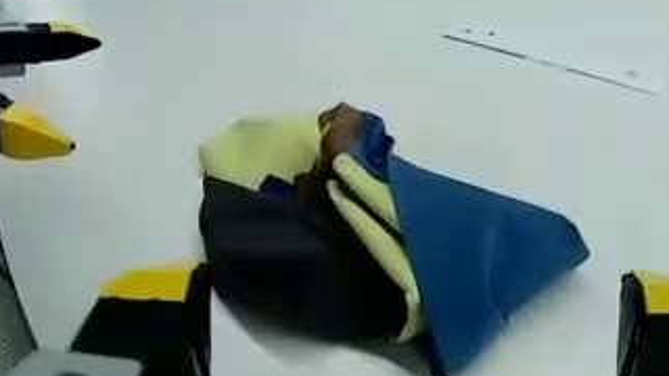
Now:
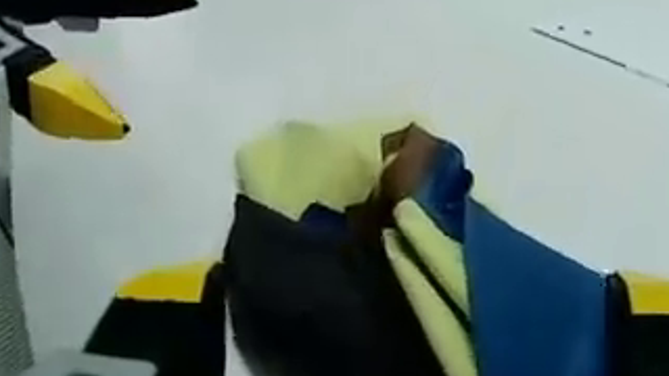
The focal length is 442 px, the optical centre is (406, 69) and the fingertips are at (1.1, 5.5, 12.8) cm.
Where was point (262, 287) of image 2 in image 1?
[236, 248]
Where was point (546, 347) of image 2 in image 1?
[462, 246]
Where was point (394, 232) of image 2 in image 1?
[335, 182]
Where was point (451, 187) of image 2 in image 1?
[376, 146]
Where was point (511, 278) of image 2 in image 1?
[428, 204]
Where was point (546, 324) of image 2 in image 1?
[459, 230]
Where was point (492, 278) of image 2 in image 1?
[414, 205]
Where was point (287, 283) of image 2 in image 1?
[256, 243]
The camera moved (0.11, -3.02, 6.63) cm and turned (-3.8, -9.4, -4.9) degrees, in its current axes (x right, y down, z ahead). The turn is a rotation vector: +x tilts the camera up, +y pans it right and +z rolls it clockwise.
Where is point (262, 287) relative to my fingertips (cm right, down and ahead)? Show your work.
Match in image 1: (236, 248)
Lens distortion: too large to triangulate
Depth by eye ≈ 19.9 cm
Right of the camera ≈ -7.4 cm
Down from the camera ≈ 11.2 cm
Offset = (right, down, depth) - fingertips = (-7.4, 11.2, 19.9) - (1.1, 5.5, 12.8) = (-8.5, 5.7, 7.1) cm
Is that point where the fingertips would close? no
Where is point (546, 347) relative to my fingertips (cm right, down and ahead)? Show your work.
Match in image 1: (462, 246)
Lens distortion: too large to triangulate
Depth by eye ≈ 14.0 cm
Right of the camera ≈ 5.4 cm
Down from the camera ≈ 10.8 cm
Offset = (right, down, depth) - fingertips = (5.4, 10.8, 14.0) - (1.1, 5.5, 12.8) = (4.3, 5.3, 1.2) cm
Is that point where the fingertips would close? no
